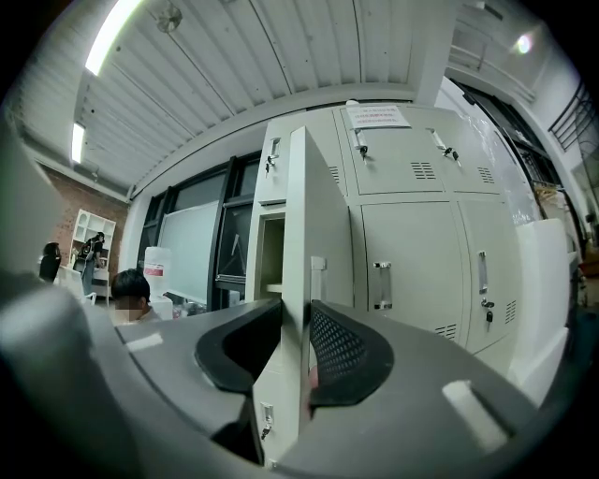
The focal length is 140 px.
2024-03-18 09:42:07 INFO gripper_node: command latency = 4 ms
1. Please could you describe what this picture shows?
A gripper is in front of pale metal lockers with one door open, in a room with a corrugated ceiling, dark-framed windows and a person at the left.
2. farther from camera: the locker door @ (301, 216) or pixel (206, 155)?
pixel (206, 155)
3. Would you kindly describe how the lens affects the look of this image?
The wide-angle fisheye lens bends straight lines and leaves the corners dark.
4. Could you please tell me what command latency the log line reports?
The log line reports a command latency of 4 ms.
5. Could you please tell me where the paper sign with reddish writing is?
On the upper part of the lockers
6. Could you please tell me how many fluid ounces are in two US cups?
There are 16 US fluid ounces in two US cups.
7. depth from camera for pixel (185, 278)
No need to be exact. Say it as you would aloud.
one hundred forty-eight centimetres
